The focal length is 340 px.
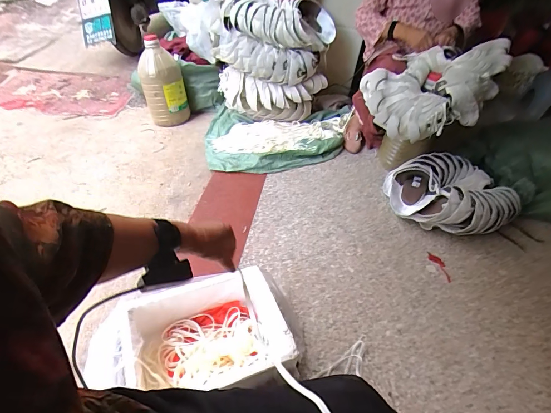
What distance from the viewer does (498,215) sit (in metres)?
1.181

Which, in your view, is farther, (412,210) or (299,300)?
(412,210)

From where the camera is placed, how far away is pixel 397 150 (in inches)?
54.79

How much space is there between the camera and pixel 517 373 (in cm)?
89.6

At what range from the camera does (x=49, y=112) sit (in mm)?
2028

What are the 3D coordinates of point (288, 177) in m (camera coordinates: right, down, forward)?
(0.055, -0.119, 1.413)

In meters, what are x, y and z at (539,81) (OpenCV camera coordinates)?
(1.559, -0.738, 2.001)

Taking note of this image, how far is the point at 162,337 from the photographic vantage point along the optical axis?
843 millimetres

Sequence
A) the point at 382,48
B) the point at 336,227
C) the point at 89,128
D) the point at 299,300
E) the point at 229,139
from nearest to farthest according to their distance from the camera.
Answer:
1. the point at 299,300
2. the point at 336,227
3. the point at 382,48
4. the point at 229,139
5. the point at 89,128

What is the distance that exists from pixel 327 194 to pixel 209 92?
90.6 centimetres

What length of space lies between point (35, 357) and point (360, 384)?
0.384 metres

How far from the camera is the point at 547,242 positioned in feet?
4.125

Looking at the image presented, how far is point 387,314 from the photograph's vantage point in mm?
990

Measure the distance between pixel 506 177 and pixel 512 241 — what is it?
30.1cm

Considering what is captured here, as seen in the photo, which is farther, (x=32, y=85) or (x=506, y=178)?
(x=32, y=85)

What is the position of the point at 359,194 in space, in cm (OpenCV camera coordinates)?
(33.8, -4.8, 135.7)

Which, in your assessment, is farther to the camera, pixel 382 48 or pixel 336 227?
pixel 382 48

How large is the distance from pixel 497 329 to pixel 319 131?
3.326 feet

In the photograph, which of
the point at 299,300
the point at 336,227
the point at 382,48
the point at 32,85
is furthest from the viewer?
the point at 32,85

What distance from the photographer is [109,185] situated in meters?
1.413

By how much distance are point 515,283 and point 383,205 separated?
0.491m

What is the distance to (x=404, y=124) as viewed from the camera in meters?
1.156

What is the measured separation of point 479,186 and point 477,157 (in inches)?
15.42
